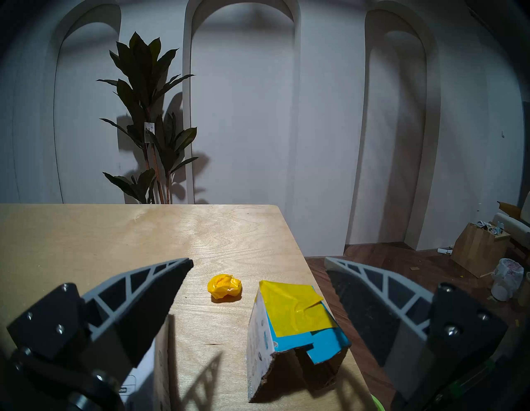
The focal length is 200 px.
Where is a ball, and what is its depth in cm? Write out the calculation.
Pixel: (225, 287)
Edges: (207, 290), (241, 282)
Span in pixels = √((241 − 207)² + (290 − 282)²) = 35 px
Real span ≈ 3.5 cm
Depth = focal length × real span / span in pixels = 200 × 3.5 / 35 = 20.0 cm
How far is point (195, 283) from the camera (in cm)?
23.5
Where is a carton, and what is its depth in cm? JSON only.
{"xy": [143, 370], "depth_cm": 9.2}
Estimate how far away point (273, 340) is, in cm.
10.3
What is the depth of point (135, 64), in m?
0.935
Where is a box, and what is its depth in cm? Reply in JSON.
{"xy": [293, 316], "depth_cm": 11.8}
